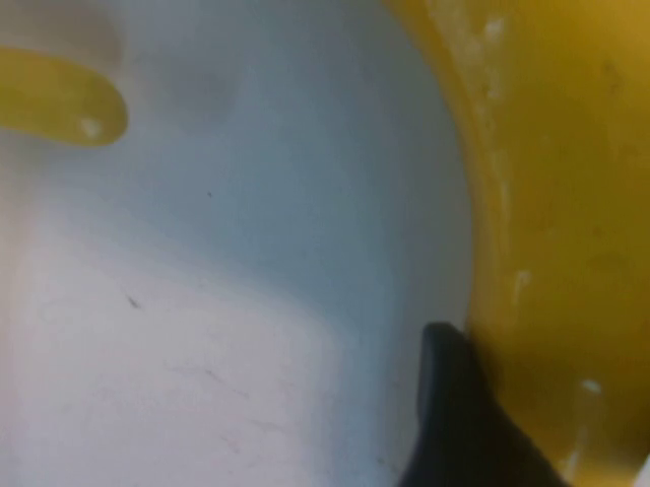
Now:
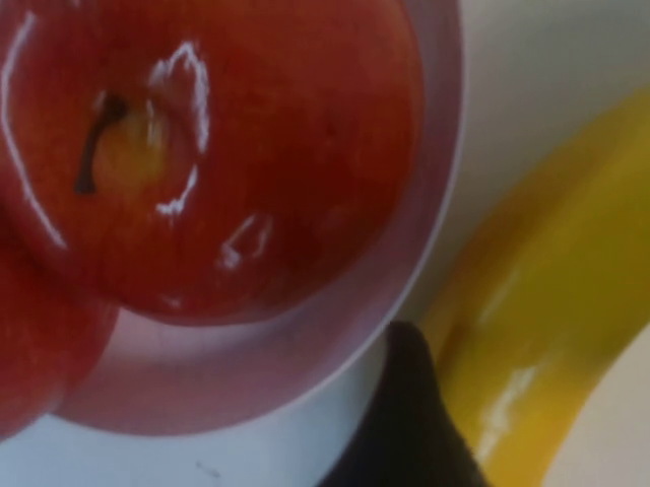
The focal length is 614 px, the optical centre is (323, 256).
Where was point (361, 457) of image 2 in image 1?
on the gripper
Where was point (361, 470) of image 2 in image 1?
on the gripper
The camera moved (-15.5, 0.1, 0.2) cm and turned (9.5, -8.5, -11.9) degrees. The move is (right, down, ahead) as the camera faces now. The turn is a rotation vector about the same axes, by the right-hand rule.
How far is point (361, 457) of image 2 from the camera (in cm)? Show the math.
Match in image 1: it moves with the camera, so can't triangulate
Depth by eye: about 7.1 cm
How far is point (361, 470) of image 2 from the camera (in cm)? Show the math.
Match in image 1: it moves with the camera, so can't triangulate
Depth by eye: about 6.8 cm
